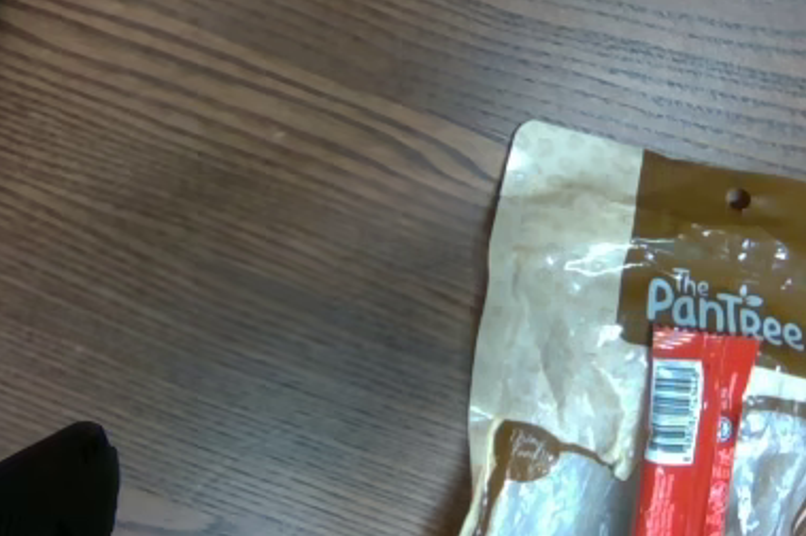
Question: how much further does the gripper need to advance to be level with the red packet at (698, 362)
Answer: 10.1 centimeters

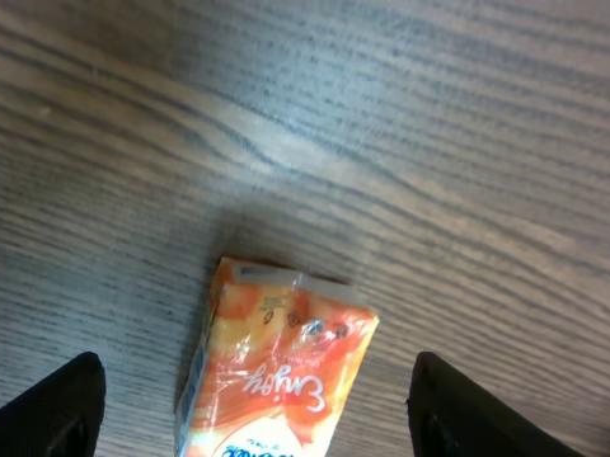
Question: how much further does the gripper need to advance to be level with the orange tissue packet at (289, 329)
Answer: 3.2 centimeters

